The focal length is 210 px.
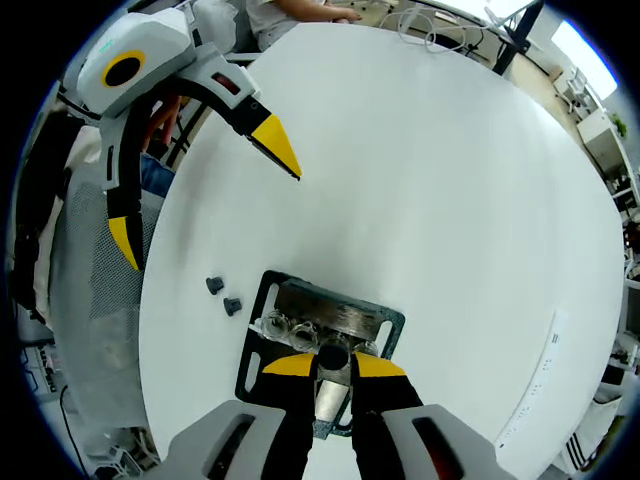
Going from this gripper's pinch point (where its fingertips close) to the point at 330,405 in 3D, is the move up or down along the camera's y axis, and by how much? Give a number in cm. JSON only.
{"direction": "down", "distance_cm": 7.3}

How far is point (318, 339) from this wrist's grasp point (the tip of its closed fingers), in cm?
1.9

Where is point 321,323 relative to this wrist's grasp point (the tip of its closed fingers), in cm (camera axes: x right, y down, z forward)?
(-1.1, -1.2, 2.1)

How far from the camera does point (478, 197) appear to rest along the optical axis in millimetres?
193

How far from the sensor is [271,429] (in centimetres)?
4.2

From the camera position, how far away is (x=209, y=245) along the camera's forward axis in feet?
0.674

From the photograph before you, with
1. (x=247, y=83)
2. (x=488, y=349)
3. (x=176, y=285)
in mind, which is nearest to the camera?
(x=247, y=83)

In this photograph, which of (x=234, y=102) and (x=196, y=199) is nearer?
(x=234, y=102)

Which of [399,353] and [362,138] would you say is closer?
[399,353]

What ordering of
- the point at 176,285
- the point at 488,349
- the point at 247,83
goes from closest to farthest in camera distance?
the point at 247,83 < the point at 488,349 < the point at 176,285

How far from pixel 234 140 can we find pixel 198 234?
0.124 metres

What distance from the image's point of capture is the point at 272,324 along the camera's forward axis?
0.471ft

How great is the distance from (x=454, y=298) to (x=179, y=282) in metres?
0.305

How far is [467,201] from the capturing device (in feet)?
0.635

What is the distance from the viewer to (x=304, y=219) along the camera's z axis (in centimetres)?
20.1

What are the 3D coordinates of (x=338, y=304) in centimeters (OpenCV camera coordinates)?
(0.5, 3.6, 15.0)

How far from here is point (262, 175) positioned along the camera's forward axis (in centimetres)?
20.9

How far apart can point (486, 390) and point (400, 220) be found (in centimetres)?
23.9

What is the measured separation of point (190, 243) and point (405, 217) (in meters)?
0.237

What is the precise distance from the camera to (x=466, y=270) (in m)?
0.187

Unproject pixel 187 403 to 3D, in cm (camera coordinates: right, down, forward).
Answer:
(-19.9, 20.8, 18.8)

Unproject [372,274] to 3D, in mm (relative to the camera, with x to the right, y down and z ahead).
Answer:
(38, 19, 193)

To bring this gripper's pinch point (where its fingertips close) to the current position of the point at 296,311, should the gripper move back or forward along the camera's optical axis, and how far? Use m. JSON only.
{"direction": "forward", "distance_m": 0.023}

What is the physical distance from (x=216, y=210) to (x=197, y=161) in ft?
0.287

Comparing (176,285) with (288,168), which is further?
(176,285)

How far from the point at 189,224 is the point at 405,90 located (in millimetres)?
329

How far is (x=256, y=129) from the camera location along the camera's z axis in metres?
0.116
